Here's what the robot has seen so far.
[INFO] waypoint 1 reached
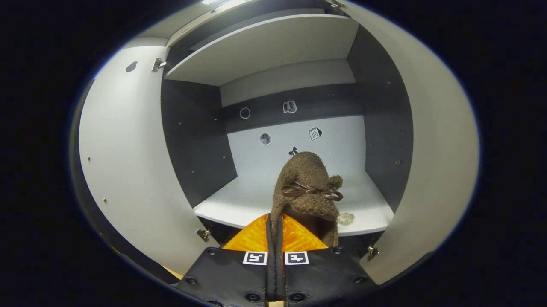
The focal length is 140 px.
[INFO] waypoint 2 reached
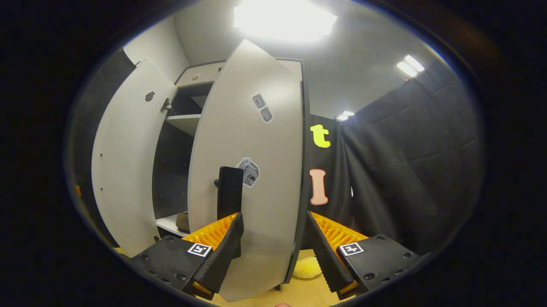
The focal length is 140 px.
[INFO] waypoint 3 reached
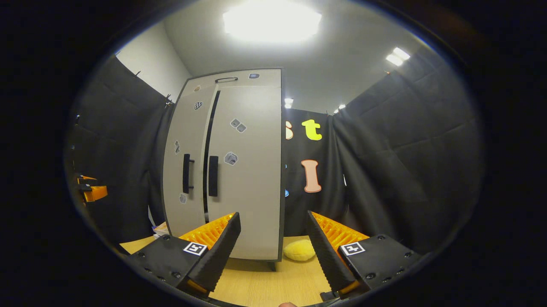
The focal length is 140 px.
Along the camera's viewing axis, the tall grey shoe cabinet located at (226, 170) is 0.417 m out.
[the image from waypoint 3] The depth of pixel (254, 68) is 0.559 m.
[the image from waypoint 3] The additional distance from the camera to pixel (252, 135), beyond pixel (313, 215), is 0.312 m.
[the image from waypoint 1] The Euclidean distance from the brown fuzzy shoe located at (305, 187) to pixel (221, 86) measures 0.523 m.
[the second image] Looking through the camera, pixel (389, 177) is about 0.628 m away.
